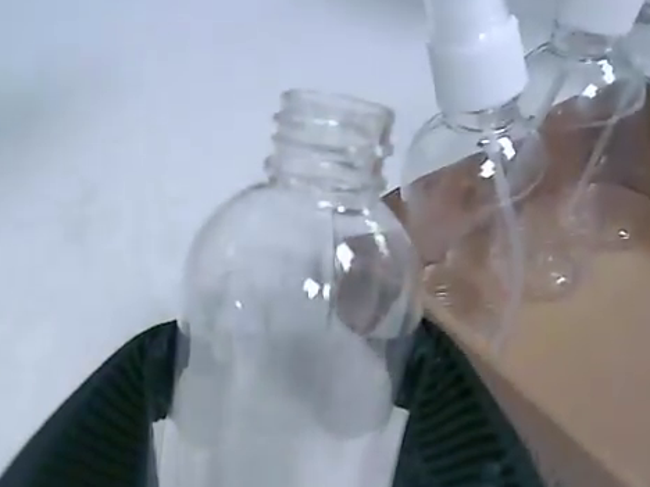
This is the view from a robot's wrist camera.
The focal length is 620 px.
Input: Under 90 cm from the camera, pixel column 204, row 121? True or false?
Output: true
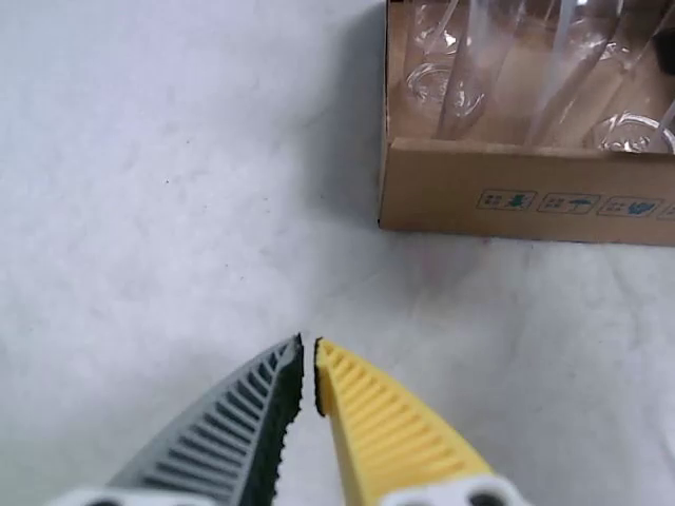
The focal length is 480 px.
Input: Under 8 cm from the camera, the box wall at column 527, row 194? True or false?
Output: false
